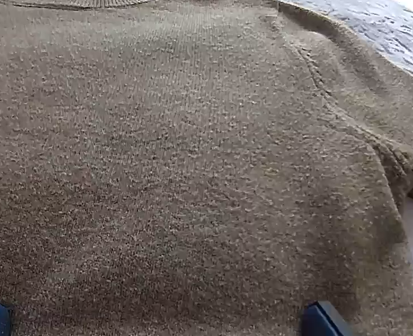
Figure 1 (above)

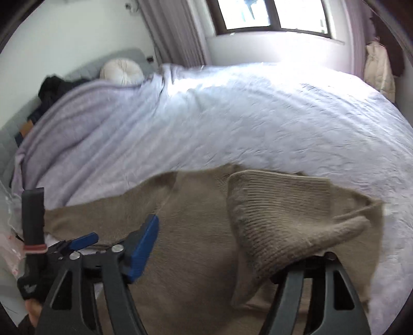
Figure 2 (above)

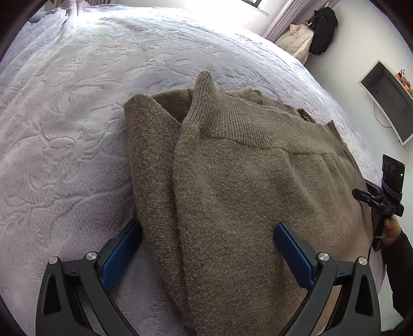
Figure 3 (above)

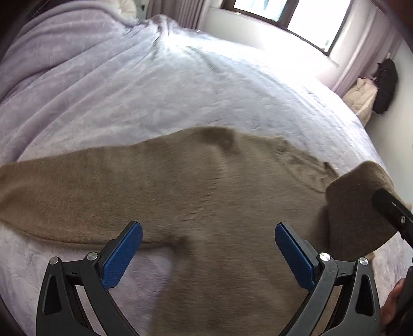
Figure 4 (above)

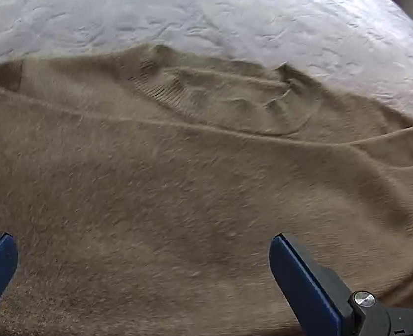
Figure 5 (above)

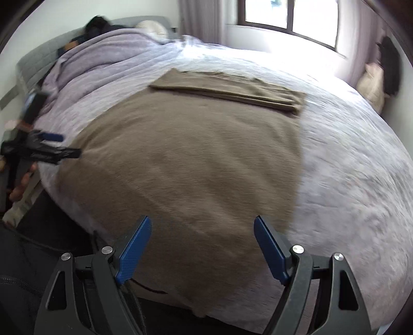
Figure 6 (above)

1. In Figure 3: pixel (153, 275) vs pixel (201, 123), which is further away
pixel (201, 123)
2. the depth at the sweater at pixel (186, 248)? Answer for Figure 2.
The sweater at pixel (186, 248) sits about 23.3 cm away.
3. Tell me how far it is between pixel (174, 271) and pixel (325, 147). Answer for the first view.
Roughly 9.5 cm in a straight line.
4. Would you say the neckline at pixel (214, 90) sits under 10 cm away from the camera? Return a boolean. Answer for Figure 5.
False
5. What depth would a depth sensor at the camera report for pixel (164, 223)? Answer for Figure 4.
13.7 cm.
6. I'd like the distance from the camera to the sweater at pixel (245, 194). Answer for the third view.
I'd say 10.7 cm.
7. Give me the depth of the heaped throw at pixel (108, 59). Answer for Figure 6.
That's 58.3 cm.
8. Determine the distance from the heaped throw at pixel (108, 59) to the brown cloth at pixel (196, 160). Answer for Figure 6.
Around 88.7 cm.
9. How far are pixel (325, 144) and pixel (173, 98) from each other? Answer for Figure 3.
The distance is about 24.6 cm.
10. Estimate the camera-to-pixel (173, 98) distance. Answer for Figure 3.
I'd say 12.9 cm.
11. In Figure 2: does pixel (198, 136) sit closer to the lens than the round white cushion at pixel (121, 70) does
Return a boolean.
True
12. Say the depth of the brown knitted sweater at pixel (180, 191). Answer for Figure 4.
Estimated at 15.9 cm.
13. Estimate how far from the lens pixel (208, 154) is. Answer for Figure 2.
I'd say 39.3 cm.
